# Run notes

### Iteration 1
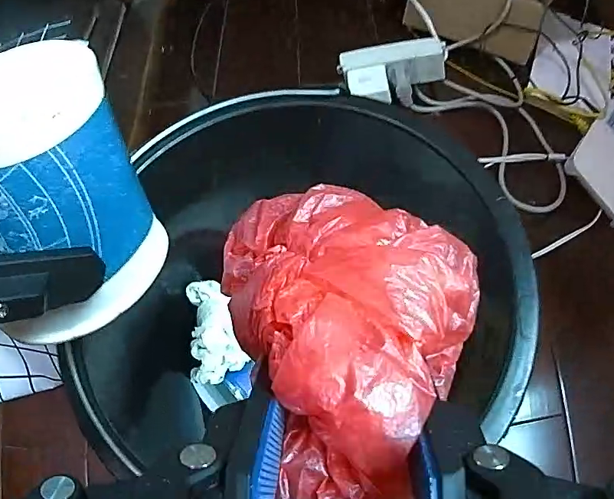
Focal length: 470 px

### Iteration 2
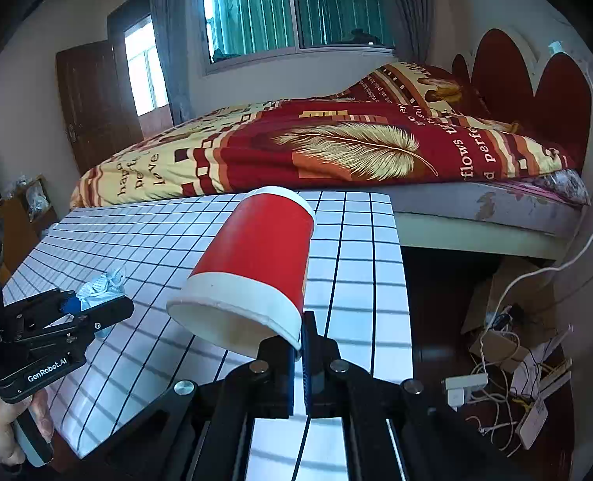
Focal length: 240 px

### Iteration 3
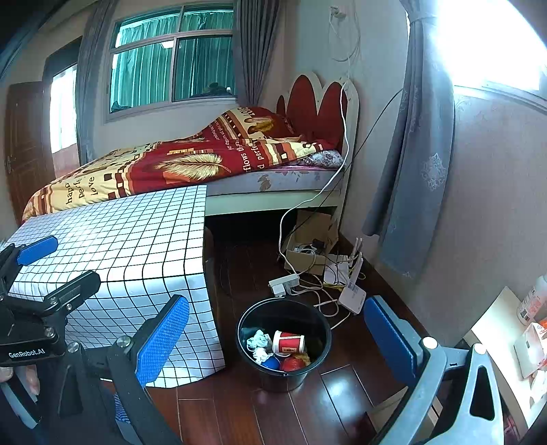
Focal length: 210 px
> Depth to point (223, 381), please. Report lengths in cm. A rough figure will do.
55 cm.
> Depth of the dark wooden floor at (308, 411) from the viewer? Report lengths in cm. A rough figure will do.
47 cm.
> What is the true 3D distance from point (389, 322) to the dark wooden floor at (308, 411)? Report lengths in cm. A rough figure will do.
63 cm.
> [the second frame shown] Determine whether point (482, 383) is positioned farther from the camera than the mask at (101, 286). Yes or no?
Yes.
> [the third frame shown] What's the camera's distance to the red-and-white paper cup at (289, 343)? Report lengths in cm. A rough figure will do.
52 cm.
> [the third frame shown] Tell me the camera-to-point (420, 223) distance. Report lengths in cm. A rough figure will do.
49 cm.
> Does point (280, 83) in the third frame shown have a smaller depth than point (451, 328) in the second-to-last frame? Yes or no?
No.
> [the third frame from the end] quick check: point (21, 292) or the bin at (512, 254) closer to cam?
Point (21, 292).
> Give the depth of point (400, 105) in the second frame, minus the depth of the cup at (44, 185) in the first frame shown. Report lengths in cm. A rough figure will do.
65 cm.
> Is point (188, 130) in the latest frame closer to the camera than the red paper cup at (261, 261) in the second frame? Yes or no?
No.
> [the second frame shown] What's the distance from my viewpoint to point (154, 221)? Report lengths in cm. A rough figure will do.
46 cm.
